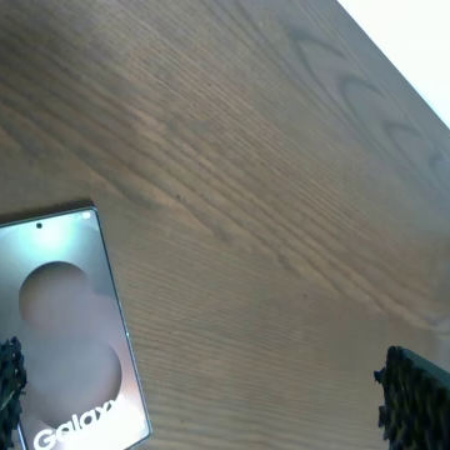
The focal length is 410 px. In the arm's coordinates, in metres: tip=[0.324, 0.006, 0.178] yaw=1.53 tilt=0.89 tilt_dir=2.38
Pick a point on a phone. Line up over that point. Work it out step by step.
Phone: at (40, 258)
Spot straight below the gripper: (11, 323)
Offset right in the picture ≈ 0.012 m
Offset up in the picture ≈ 0.038 m
Picture right, in the arm's axes = (cos(yaw), sin(yaw)) = (cos(1.53), sin(1.53)) = (0.041, 0.999)
Picture up, in the arm's axes = (-sin(yaw), cos(yaw)) = (-0.999, 0.041)
Move = offset right × picture right + offset up × picture up = 0.012 × (0.041, 0.999) + 0.038 × (-0.999, 0.041) = (-0.037, 0.014) m
New position = tip + move = (0.324, 0.006) + (-0.037, 0.014) = (0.287, 0.020) m
Distance to move = √((-0.037)² + 0.014²) = 0.040 m
Lined up already (within 0.02 m)? 0.040 ≥ 0.02, so no
